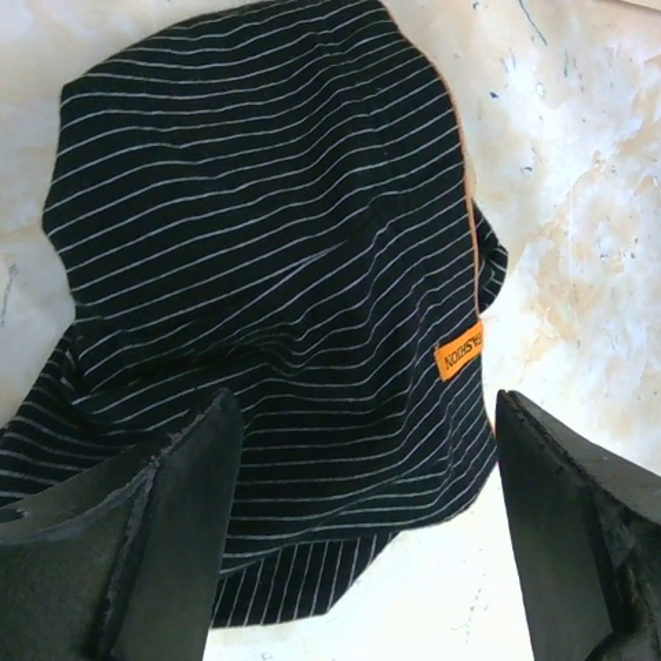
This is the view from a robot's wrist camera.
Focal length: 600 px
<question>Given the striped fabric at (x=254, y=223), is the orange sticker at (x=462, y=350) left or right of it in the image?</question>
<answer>right</answer>
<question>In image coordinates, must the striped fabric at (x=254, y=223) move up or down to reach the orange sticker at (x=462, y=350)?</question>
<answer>down</answer>
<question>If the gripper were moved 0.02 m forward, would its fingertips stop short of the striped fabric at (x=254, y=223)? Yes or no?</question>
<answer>yes</answer>
